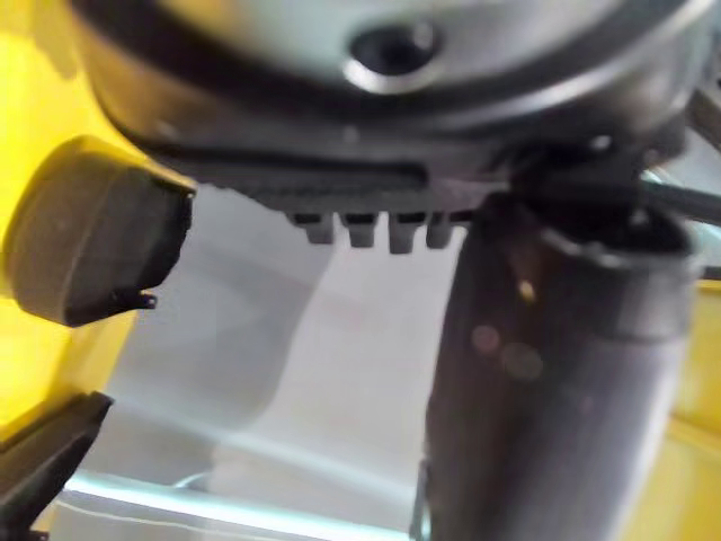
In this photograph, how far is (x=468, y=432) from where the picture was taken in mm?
61

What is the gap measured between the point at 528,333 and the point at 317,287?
0.632 m

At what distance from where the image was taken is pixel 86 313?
0.273m

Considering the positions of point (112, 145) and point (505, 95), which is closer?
point (505, 95)

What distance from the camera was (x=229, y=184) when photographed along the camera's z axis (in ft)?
0.204

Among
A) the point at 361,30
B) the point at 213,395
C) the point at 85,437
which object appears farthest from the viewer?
the point at 213,395

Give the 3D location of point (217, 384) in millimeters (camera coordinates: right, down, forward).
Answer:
(-297, 181, 637)

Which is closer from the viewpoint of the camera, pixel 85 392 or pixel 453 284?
pixel 453 284

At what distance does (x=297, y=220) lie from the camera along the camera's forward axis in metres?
0.106

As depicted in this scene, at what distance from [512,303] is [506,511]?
36mm

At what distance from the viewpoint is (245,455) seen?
25.56 inches

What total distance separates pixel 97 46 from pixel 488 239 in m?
0.058

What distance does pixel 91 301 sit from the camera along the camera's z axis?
0.285 m

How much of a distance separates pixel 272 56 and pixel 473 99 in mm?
25

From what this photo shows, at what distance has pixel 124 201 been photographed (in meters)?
0.280

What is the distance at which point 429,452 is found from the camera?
7.5 centimetres

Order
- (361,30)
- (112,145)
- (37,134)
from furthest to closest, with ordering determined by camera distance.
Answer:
1. (112,145)
2. (37,134)
3. (361,30)

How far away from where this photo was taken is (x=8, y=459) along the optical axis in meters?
0.270

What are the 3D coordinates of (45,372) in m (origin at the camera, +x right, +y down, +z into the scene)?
(-0.311, 0.078, 0.314)

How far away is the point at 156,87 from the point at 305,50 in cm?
2.0

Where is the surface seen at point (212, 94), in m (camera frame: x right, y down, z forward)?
(-0.021, -0.025, 0.043)

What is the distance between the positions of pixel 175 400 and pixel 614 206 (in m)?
0.737

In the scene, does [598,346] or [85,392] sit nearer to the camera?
[598,346]
